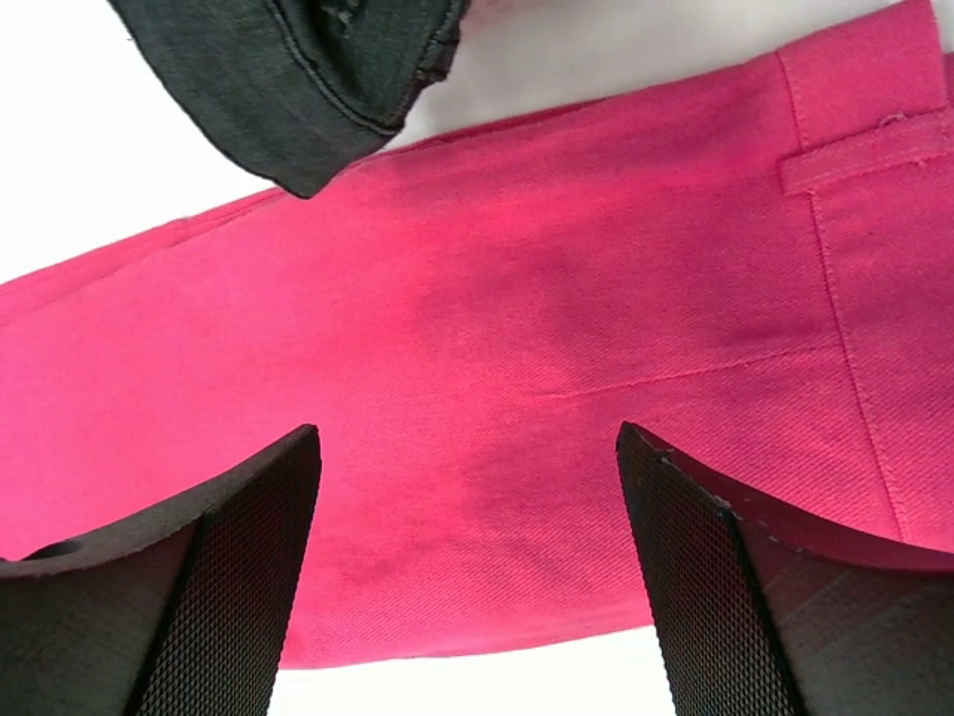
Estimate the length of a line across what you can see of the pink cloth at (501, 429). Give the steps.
True size ≈ 20.2 cm
Edge pixels: (432, 140), (553, 640)
Size in pixels = √((553 − 432)² + (640 − 140)²) = 514 px
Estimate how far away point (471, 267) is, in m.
0.239
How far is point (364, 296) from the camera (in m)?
0.257
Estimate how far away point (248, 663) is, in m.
0.102
